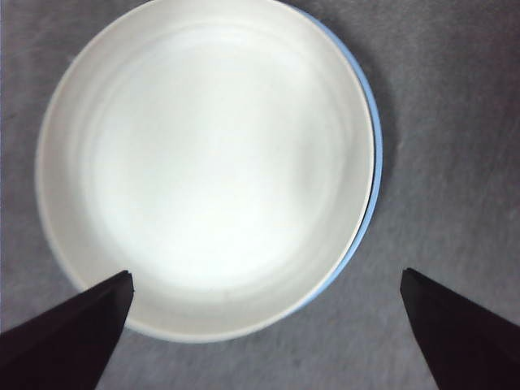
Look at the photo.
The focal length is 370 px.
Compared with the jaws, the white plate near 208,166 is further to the left in the image.
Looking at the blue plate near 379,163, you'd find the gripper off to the left in this shot.
